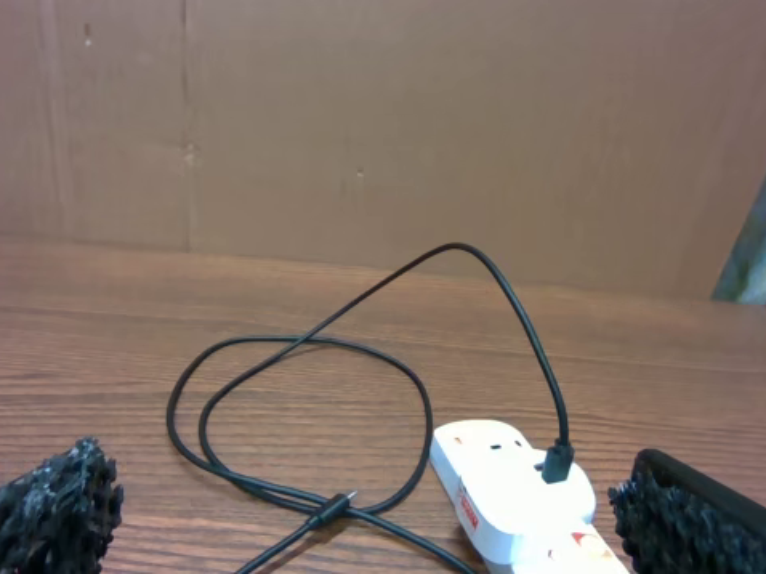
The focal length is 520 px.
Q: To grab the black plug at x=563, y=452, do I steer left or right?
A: Right.
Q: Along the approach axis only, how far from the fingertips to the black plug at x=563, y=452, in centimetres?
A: 13.5 cm.
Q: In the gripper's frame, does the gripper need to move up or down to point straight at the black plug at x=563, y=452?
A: Down.
